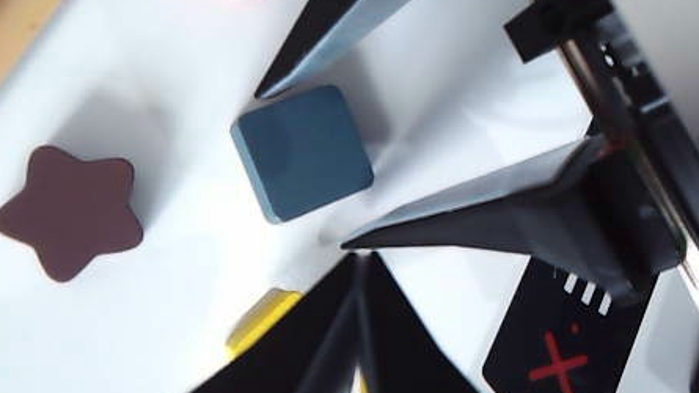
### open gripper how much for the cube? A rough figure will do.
38 millimeters

